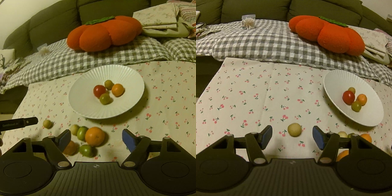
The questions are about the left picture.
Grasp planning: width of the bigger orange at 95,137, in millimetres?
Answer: Around 41 mm.
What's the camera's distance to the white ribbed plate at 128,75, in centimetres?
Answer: Around 32 cm.
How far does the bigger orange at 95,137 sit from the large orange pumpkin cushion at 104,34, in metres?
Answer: Around 0.35 m.
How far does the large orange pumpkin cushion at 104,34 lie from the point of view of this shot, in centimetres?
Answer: Around 36 cm.
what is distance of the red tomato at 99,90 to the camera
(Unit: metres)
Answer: Around 0.31 m.
